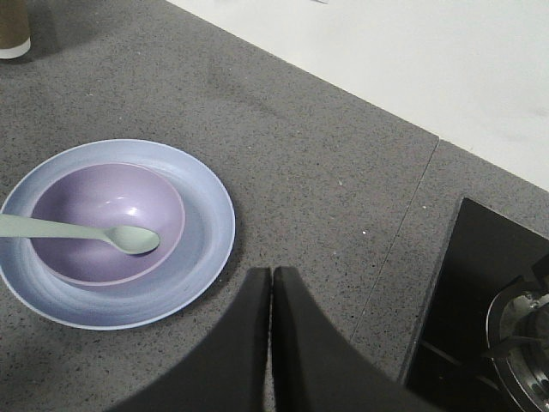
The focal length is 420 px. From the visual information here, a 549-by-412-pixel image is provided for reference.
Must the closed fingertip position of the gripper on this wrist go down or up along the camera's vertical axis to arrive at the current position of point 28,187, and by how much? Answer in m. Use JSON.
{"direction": "up", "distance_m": 0.033}

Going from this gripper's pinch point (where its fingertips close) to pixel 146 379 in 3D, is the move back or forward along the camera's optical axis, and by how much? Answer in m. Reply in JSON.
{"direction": "forward", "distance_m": 0.232}

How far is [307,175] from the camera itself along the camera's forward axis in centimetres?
53.7

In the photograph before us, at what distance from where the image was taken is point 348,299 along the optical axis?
1.429 ft

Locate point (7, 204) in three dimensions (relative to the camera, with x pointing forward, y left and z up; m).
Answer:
(0.403, 0.253, -0.013)

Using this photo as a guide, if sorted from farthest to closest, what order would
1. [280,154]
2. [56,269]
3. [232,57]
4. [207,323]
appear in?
1. [232,57]
2. [280,154]
3. [207,323]
4. [56,269]

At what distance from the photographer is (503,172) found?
2.022ft

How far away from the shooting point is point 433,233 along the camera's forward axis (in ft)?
1.698

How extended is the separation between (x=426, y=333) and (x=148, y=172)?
318 mm

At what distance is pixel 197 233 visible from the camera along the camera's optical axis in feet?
1.455

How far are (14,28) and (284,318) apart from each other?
1.910 ft

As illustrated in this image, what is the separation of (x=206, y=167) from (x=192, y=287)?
138mm

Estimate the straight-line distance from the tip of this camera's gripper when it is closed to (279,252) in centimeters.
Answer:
33.6

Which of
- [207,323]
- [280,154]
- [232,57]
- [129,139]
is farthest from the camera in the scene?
[232,57]

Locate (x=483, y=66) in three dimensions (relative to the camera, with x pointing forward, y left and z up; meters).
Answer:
(0.551, -0.268, 0.160)

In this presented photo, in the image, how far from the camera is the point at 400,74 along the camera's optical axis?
0.611m

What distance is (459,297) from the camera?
458mm

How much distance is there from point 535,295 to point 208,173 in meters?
0.382

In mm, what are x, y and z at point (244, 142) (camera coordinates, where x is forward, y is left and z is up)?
(554, 40, 64)

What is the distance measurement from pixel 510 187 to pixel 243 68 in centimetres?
42.6

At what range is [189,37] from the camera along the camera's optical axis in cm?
68.1

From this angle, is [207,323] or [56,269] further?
[207,323]

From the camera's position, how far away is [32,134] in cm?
49.2

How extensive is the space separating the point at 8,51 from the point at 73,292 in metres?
0.350

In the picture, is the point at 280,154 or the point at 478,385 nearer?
the point at 478,385

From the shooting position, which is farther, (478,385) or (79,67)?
(79,67)

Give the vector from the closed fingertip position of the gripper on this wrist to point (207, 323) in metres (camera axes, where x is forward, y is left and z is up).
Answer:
(0.272, 0.063, -0.093)
